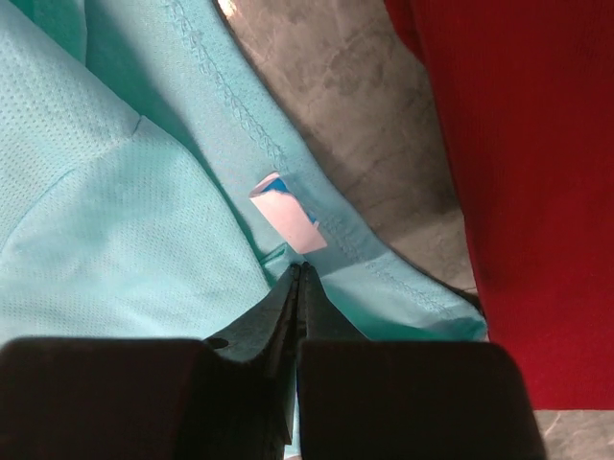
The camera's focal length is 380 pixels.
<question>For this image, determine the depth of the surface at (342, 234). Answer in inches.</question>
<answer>That's 5.4 inches.</answer>
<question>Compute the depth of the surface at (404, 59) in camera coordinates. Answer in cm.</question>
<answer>Roughly 10.0 centimetres from the viewpoint.</answer>
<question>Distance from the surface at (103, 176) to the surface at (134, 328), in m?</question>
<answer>Around 0.086 metres.</answer>
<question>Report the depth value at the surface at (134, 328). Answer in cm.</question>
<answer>Estimated at 17.7 centimetres.</answer>
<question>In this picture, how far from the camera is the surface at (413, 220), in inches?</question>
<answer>I'd estimate 5.3 inches.</answer>
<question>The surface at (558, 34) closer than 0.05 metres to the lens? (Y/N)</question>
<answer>N</answer>
